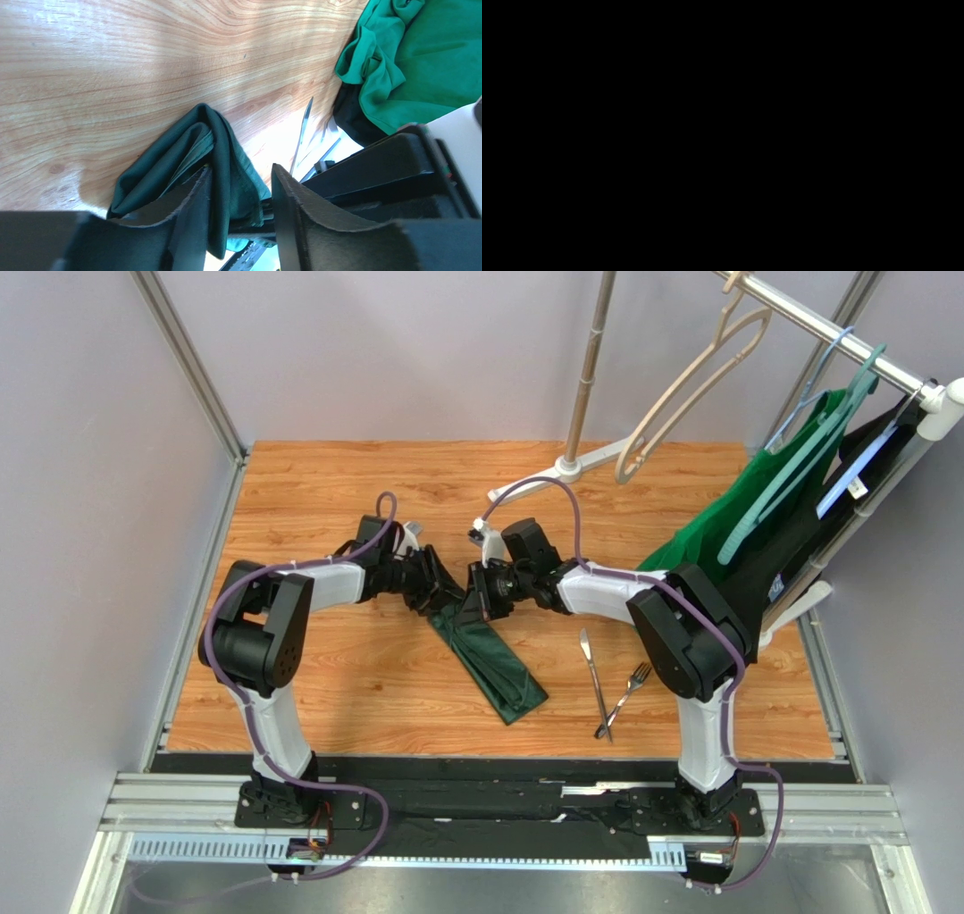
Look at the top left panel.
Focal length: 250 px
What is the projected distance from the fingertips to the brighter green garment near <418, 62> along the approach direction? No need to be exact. About 30 cm
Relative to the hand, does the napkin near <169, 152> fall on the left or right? Left
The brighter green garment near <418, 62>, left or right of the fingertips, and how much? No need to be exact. Right by 31 cm
